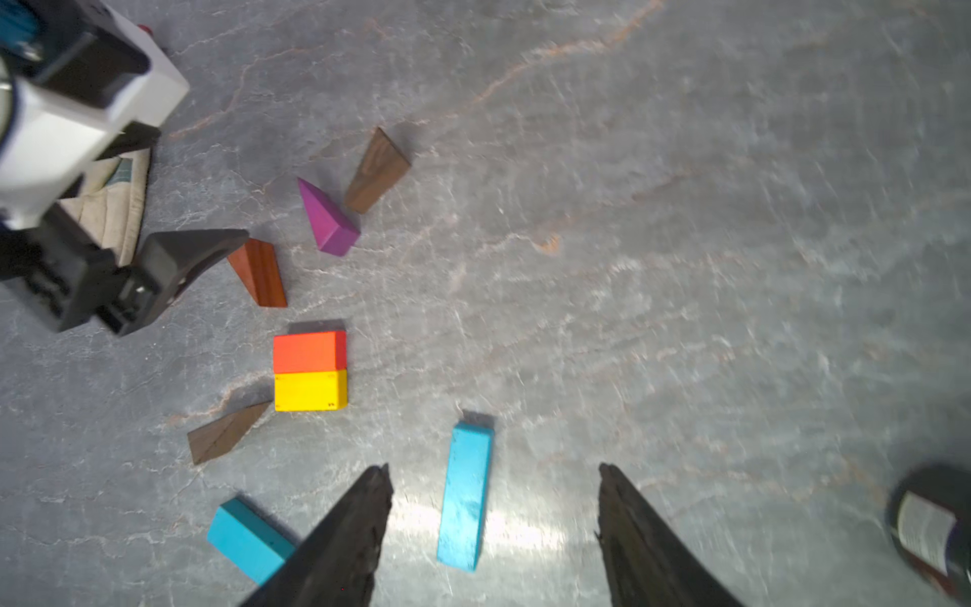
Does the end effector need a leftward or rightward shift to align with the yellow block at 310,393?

left

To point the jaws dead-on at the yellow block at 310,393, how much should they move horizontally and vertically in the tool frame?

145 mm left, 101 mm down

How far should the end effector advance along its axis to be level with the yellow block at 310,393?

152 mm

